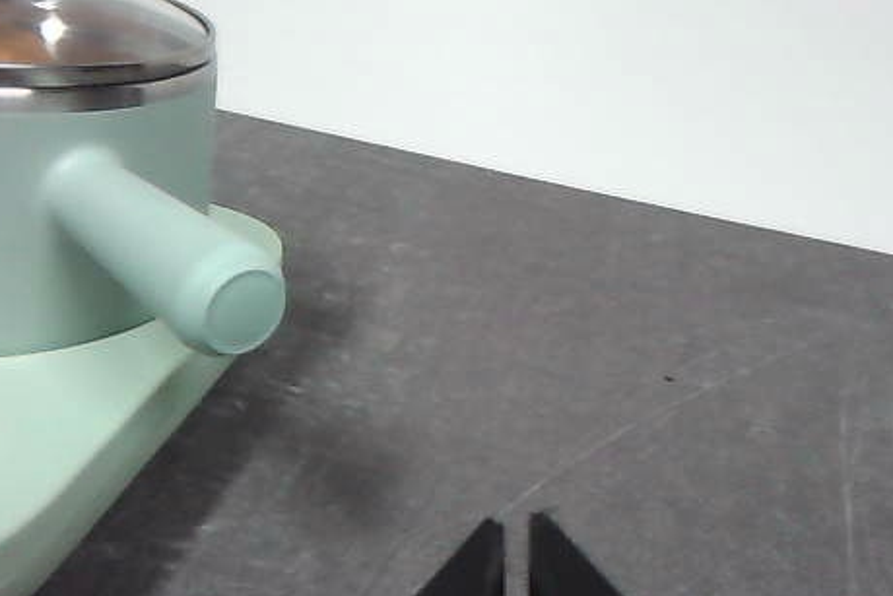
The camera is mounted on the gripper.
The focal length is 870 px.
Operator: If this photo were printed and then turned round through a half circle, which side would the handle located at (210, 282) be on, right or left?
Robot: right
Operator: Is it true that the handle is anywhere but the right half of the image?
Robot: yes
